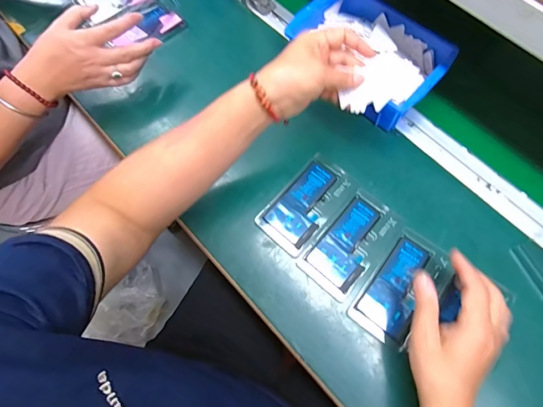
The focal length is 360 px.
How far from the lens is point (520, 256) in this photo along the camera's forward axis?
0.404 m

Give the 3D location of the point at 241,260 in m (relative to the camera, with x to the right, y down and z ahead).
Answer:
(-0.036, 0.069, 0.450)

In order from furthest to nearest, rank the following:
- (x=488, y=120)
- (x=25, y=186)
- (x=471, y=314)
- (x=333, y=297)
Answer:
(x=488, y=120)
(x=25, y=186)
(x=333, y=297)
(x=471, y=314)

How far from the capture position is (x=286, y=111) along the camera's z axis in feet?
1.249

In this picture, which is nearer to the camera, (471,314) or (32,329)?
(32,329)

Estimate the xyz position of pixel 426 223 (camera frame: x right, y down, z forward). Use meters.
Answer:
(0.191, 0.025, 0.426)

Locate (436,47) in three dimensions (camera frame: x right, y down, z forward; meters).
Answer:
(0.224, -0.211, 0.458)

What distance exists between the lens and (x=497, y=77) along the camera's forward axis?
0.817 meters

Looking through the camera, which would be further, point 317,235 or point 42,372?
point 317,235

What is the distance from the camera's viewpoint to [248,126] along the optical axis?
1.237 feet

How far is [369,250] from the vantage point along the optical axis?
42.3cm

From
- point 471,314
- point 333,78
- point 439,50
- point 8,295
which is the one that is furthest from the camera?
point 439,50

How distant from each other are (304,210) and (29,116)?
0.377m

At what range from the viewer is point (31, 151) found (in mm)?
664

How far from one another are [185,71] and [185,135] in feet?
0.832

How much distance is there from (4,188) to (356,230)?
0.610 meters

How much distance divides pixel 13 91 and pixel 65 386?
398mm

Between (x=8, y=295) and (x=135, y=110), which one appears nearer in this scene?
(x=8, y=295)

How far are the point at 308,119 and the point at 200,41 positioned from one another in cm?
21.8

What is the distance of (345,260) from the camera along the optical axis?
0.424 metres

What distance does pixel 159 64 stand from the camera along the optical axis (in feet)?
1.847

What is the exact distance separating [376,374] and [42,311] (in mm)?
320

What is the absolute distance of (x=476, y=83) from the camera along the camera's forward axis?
2.816ft
